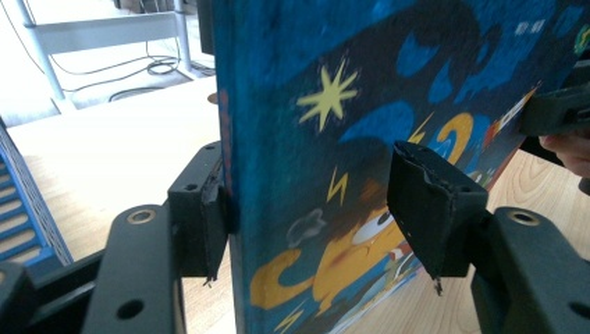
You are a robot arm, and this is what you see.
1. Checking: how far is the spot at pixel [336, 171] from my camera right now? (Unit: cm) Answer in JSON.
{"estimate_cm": 8.7}
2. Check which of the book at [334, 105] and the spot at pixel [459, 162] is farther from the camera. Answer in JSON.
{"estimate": "spot at pixel [459, 162]"}
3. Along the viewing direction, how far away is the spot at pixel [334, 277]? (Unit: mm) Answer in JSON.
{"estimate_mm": 135}
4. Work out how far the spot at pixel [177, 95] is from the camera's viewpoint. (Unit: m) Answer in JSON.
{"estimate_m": 0.479}
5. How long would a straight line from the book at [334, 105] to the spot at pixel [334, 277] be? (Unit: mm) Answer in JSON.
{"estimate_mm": 90}
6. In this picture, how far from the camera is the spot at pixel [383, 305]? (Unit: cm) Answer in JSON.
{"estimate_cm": 23.4}
